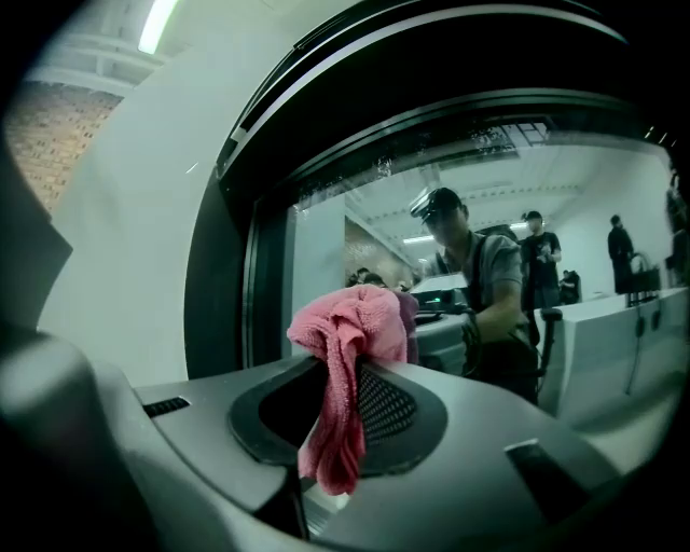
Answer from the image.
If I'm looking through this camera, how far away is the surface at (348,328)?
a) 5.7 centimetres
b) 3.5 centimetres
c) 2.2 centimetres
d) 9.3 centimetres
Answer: d) 9.3 centimetres
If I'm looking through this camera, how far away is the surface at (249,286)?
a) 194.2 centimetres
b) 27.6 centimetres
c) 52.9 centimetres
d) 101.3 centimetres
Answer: b) 27.6 centimetres
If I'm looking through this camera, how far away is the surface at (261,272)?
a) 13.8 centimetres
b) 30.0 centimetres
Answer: b) 30.0 centimetres
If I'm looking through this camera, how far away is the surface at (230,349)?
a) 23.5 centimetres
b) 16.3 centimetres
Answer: a) 23.5 centimetres
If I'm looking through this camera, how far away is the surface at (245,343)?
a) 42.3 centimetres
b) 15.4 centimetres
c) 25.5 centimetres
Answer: c) 25.5 centimetres
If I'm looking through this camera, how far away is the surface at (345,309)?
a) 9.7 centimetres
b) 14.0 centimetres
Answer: a) 9.7 centimetres
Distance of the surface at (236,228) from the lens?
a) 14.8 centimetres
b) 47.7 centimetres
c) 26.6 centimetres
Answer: c) 26.6 centimetres
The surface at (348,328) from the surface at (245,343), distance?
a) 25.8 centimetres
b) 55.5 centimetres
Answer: a) 25.8 centimetres
